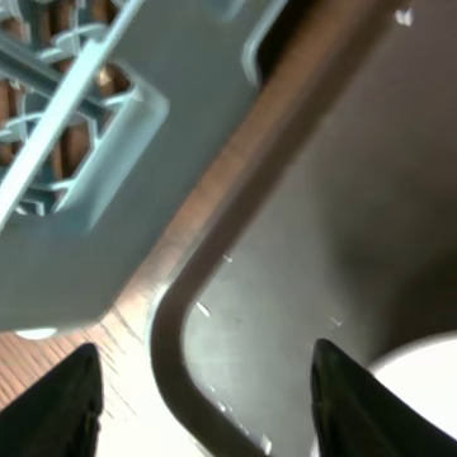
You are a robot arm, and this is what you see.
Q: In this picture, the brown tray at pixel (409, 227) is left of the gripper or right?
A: right
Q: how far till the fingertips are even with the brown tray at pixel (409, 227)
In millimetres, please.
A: 87 mm
